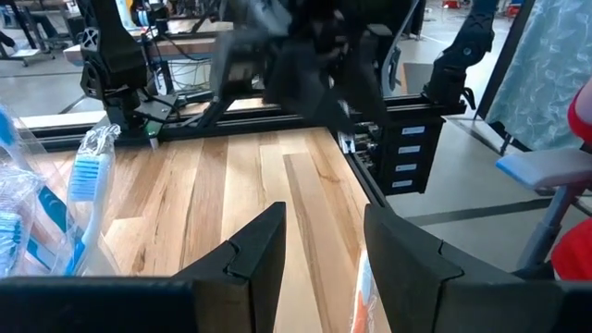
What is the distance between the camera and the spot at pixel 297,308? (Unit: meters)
about 0.265 meters
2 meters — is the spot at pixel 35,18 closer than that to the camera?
no
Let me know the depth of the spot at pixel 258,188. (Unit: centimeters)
about 42.2 centimeters
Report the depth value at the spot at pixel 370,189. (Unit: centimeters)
about 41.2 centimeters
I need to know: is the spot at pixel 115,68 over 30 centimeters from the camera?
yes
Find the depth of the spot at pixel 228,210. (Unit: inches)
about 15.0 inches
